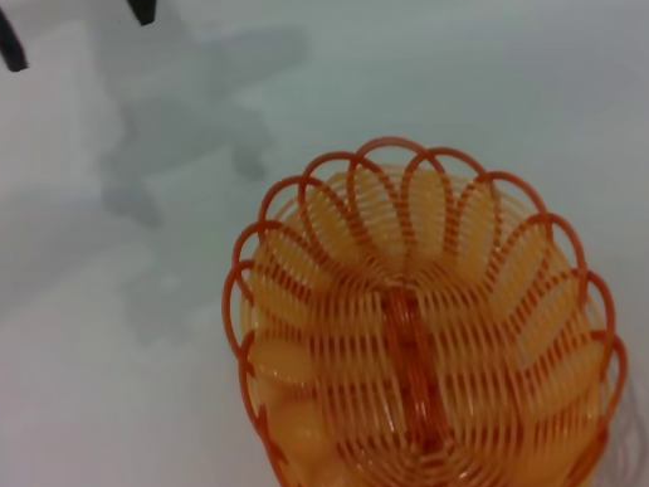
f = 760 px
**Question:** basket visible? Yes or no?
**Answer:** Yes

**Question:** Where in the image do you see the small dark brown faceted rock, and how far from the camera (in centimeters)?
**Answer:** I'd need a view that shows the small dark brown faceted rock, and this one doesn't.

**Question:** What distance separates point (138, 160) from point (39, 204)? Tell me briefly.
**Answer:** Between point (138, 160) and point (39, 204), the distance is 5.9 centimeters.

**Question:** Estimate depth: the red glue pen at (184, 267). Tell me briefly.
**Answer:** I can't find the red glue pen in this picture.

